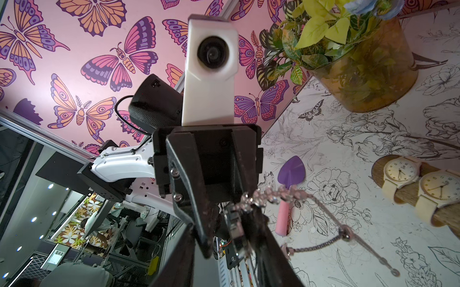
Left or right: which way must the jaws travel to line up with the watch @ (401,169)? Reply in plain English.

The watch @ (401,169) is positioned to the gripper's right.

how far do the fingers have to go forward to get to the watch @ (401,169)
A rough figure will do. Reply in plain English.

The forward offset of the watch @ (401,169) from the gripper's fingertips along the tool axis is 4 inches.

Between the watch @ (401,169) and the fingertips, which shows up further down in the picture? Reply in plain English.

In the picture, the fingertips appear further down.

